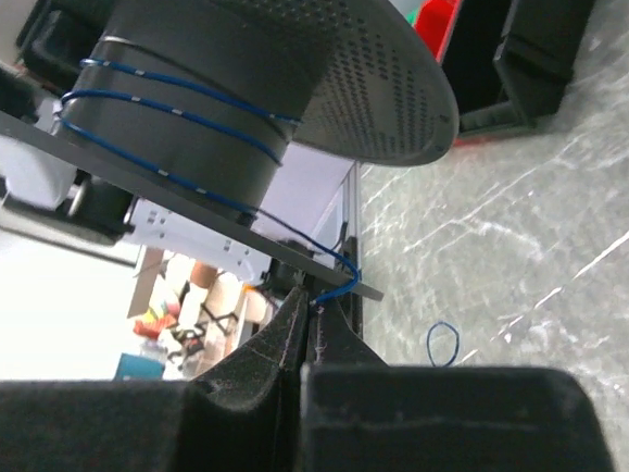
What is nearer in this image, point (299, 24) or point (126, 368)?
point (299, 24)

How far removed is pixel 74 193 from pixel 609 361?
0.567 meters

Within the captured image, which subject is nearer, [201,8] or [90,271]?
[201,8]

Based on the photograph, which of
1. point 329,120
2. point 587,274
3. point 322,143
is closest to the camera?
point 329,120

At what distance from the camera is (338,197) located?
0.976 m

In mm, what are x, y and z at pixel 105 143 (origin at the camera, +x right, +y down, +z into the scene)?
(-68, -30, 157)

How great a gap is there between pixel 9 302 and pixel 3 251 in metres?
0.419

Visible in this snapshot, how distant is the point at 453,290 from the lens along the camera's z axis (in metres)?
0.476

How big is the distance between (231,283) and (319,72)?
329.3 cm

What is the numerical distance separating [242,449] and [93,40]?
0.242m

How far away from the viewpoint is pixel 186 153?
0.519 ft

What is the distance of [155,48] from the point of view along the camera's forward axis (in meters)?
0.159

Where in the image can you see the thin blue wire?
(190, 85)

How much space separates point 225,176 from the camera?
16.5 cm

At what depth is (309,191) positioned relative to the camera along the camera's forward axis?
1000 mm

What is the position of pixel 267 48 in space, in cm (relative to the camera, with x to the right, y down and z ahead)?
(-1.6, -6.5, 16.4)

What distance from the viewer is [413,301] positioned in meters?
0.548

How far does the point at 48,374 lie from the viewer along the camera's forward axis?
2.959 meters
